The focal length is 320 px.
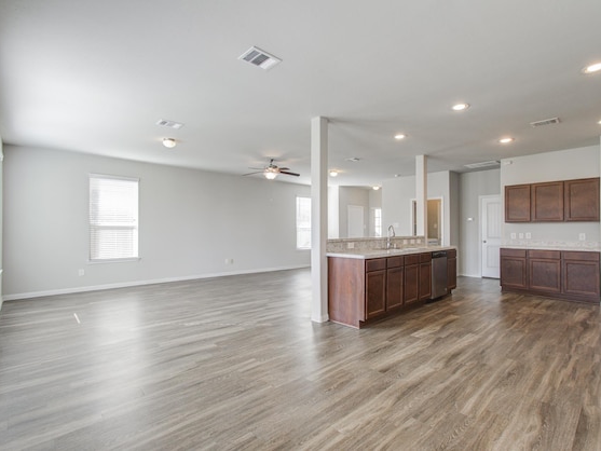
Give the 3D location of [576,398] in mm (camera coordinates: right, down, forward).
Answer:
(2008, 1257, 2309)

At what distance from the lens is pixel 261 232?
30.7ft

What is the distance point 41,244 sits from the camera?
6037 mm

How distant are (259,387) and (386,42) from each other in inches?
113

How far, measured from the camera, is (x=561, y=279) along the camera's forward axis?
549 centimetres

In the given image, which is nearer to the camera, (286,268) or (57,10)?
(57,10)

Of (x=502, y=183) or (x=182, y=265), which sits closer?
(x=502, y=183)

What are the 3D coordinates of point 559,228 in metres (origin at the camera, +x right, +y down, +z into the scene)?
(4.81, 0.05, 5.91)

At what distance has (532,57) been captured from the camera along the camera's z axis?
2711 millimetres

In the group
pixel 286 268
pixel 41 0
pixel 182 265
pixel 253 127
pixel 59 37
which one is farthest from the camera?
pixel 286 268

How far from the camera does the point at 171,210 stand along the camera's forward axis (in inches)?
301

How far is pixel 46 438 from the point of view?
1.97 m

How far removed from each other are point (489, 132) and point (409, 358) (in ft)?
12.0

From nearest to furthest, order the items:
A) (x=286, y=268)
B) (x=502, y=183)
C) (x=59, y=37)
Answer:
(x=59, y=37) < (x=502, y=183) < (x=286, y=268)

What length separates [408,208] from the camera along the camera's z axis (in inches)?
349

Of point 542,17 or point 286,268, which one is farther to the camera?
point 286,268

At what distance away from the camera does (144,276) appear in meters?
7.27

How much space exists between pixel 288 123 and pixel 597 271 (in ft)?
17.9

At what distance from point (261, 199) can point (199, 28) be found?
703cm

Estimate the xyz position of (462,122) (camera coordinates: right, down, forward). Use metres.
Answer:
(2.22, -1.41, 4.39)

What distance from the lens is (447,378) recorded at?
2.66 meters

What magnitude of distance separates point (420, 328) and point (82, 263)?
627 centimetres

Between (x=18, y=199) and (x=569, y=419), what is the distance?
790 centimetres
